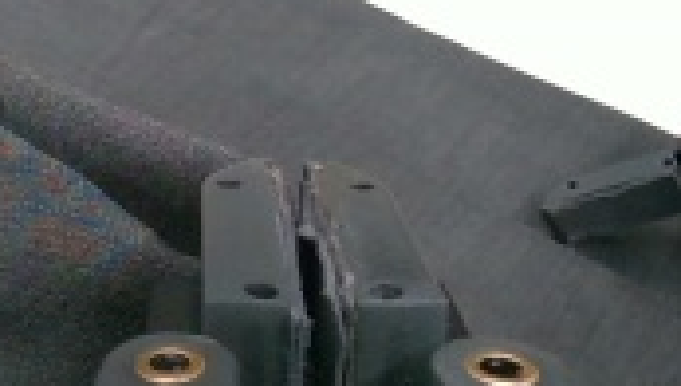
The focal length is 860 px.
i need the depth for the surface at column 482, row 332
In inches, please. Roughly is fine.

10 in

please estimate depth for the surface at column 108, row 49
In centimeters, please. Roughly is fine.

28 cm

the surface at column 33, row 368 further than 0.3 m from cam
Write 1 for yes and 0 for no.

0

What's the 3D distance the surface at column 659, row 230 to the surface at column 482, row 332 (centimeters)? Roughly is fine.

8 cm

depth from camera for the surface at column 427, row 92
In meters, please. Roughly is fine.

0.30 m

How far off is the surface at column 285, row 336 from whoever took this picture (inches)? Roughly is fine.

3 in

